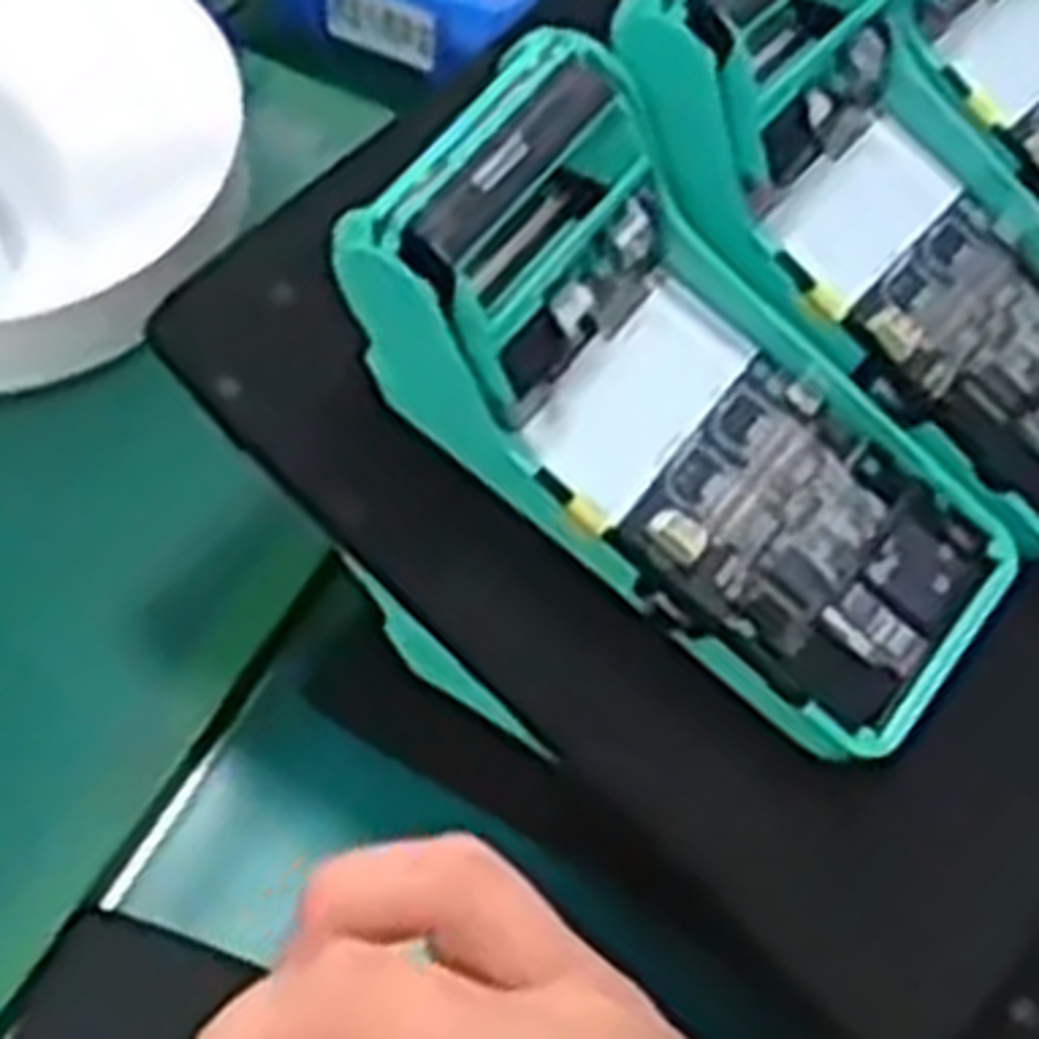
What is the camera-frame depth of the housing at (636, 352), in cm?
49.8
